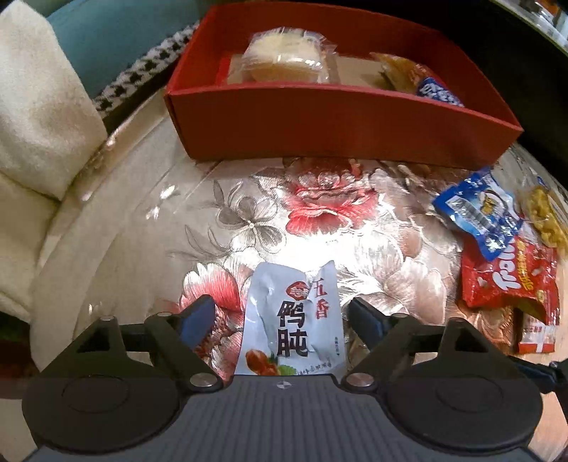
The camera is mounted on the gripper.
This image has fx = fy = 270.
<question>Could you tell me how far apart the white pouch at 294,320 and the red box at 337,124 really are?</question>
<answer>0.127m</answer>
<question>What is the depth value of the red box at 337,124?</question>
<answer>0.164m</answer>
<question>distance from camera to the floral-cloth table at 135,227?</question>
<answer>0.181m</answer>
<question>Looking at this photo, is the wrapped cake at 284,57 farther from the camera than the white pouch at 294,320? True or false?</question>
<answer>True</answer>
